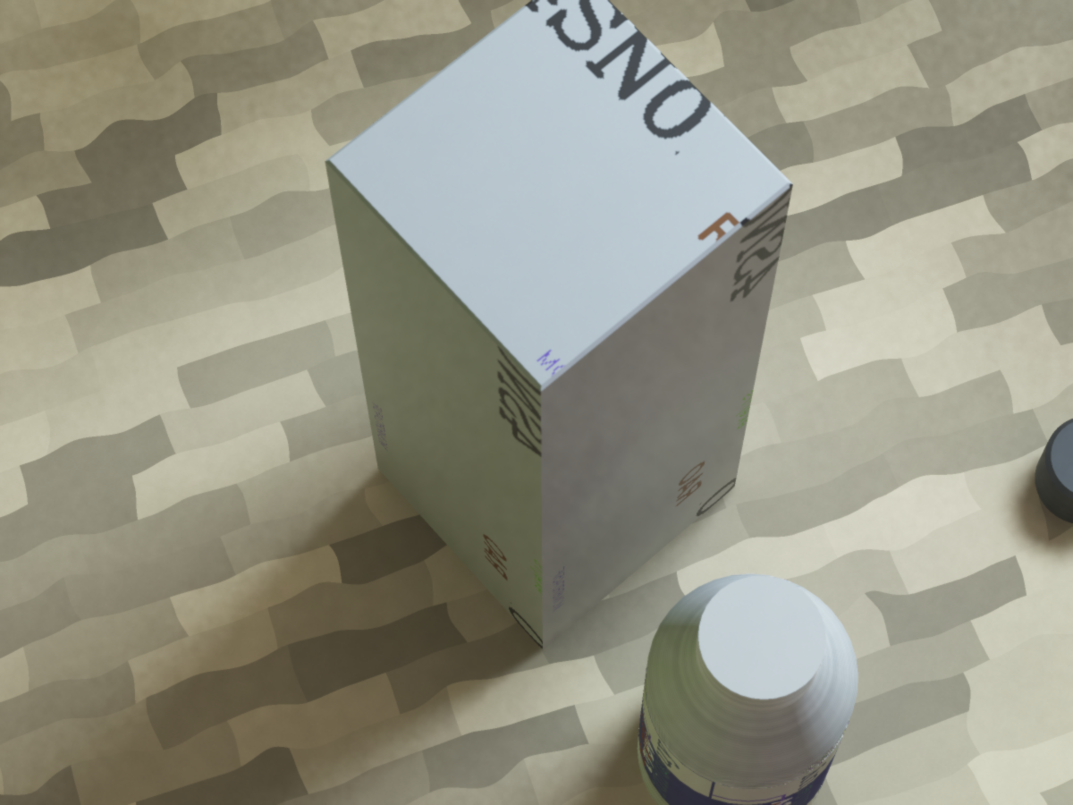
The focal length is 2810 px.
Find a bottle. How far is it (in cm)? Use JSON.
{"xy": [745, 695], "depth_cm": 65.5}
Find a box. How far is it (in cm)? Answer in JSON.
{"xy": [558, 302], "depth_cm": 59.2}
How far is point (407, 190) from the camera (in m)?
0.601
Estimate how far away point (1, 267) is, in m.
0.816
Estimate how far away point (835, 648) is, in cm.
68.4
